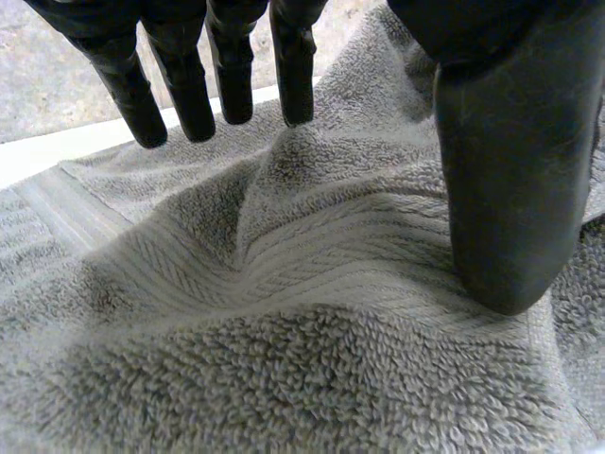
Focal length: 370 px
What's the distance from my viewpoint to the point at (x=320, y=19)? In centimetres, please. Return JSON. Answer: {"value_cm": 71.3}
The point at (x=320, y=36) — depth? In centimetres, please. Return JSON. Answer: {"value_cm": 72.8}
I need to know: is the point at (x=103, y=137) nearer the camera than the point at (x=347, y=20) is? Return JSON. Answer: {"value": true}
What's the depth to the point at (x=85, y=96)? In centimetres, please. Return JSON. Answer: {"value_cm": 56.7}
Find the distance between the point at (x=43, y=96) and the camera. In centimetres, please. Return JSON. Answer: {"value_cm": 54.0}
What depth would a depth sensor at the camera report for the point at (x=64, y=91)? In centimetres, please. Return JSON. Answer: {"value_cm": 55.1}
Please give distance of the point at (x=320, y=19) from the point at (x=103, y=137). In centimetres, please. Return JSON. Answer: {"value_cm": 46.2}
